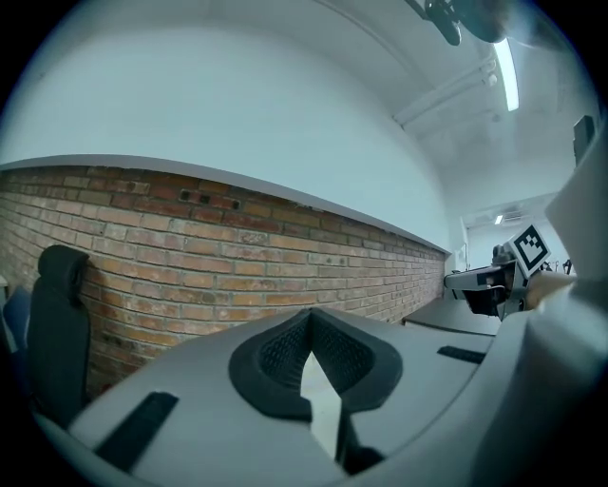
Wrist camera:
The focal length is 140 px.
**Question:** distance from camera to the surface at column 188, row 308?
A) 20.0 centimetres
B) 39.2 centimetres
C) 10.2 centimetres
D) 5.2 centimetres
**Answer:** B

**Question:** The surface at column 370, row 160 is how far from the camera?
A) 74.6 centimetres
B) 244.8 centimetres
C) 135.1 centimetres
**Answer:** A

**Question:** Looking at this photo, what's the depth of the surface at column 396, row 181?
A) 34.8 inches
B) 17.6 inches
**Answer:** A

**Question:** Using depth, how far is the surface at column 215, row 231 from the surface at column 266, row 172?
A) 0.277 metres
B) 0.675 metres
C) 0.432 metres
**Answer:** A

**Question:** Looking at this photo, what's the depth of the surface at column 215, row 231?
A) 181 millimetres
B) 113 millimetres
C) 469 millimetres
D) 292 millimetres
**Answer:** C

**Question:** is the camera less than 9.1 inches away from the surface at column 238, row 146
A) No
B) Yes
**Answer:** A

